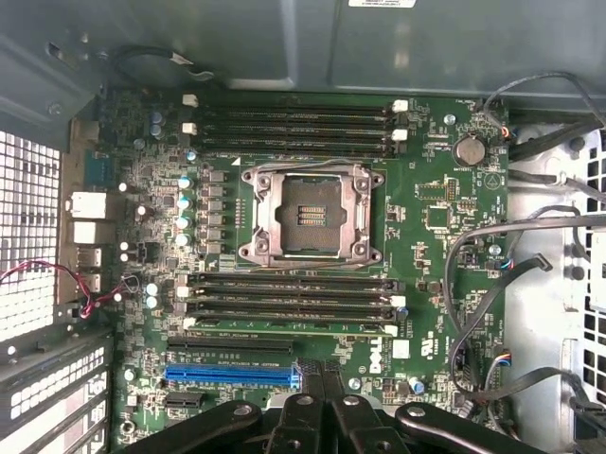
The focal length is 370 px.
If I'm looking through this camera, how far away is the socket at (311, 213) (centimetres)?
Approximately 27.2 cm.

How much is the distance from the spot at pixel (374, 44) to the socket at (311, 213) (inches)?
Approximately 4.6 in.

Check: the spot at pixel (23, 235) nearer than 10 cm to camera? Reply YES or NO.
NO.

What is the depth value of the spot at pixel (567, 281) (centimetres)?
Approximately 28.5 cm.

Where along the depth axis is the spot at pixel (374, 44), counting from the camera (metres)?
Approximately 0.209 m.

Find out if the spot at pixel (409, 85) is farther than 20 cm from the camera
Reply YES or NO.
YES.

